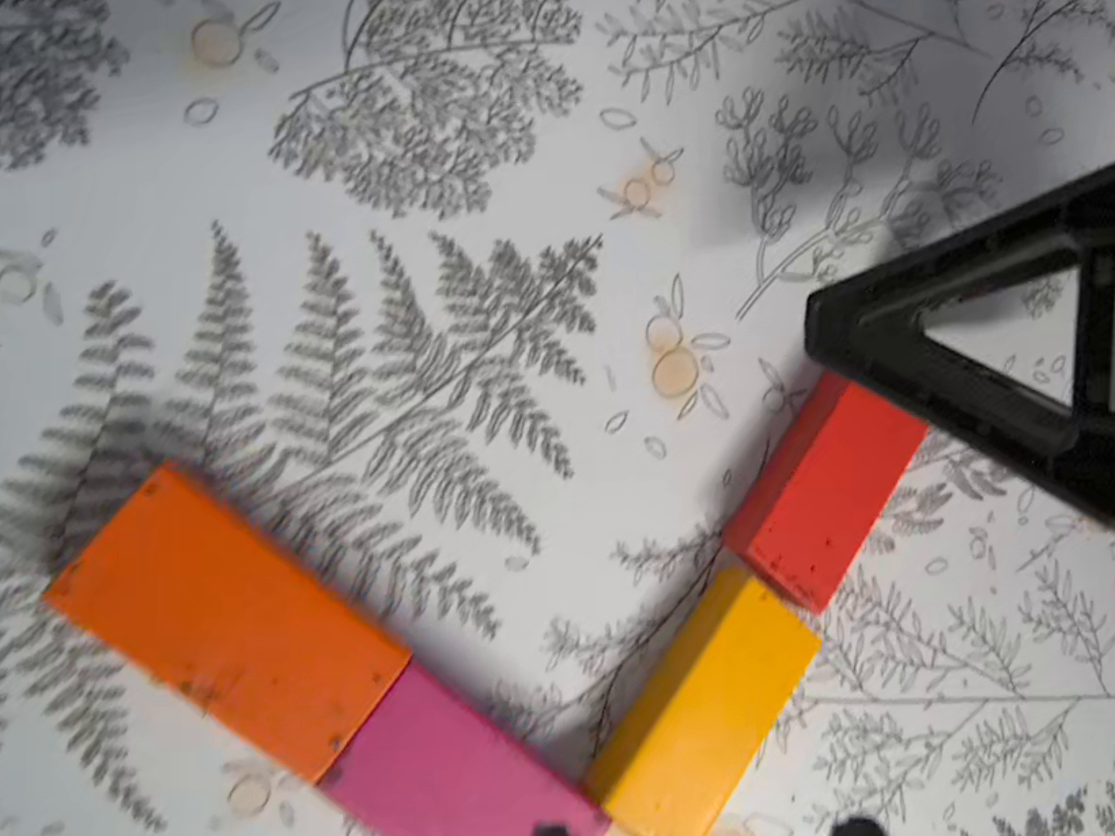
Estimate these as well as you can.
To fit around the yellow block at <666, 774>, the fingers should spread 0.032 meters.
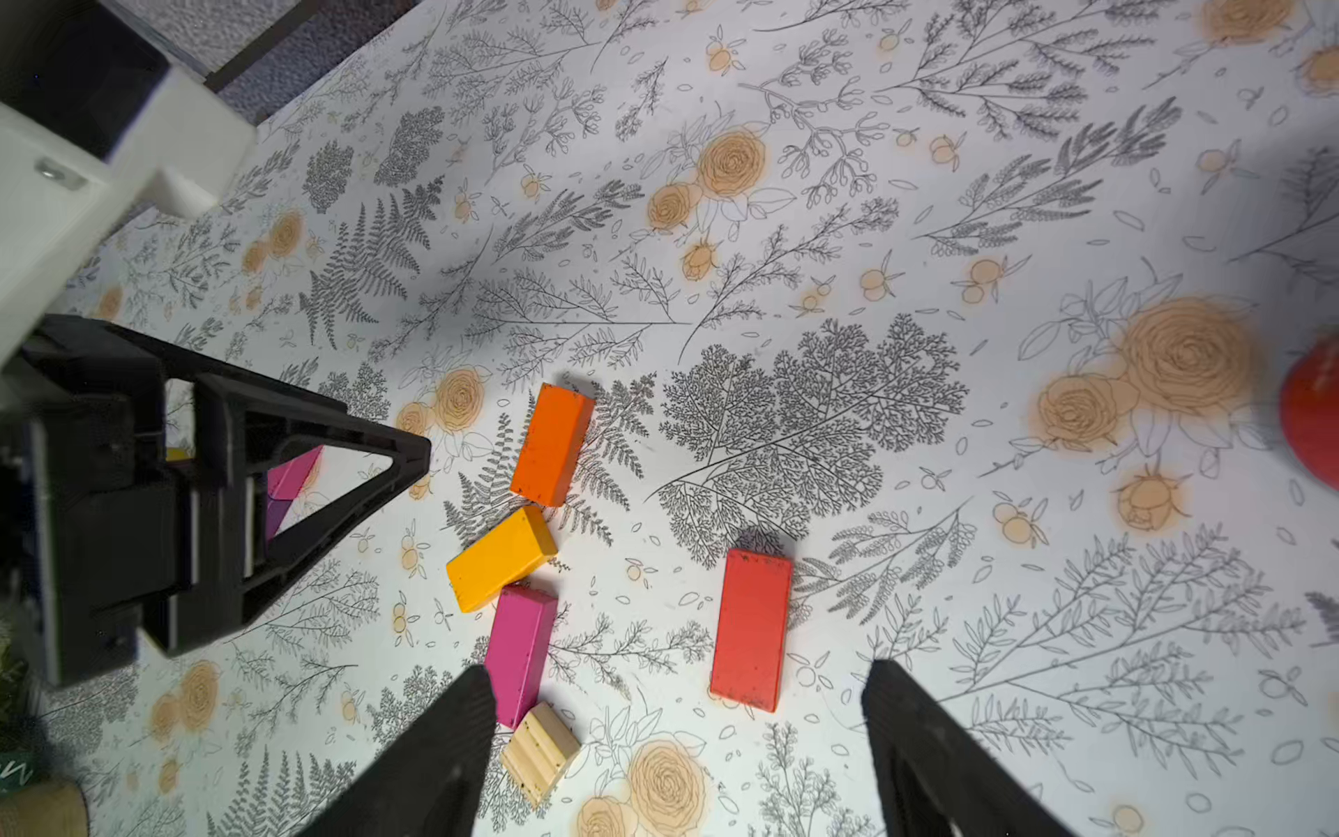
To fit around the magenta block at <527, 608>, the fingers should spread 0.031 meters.
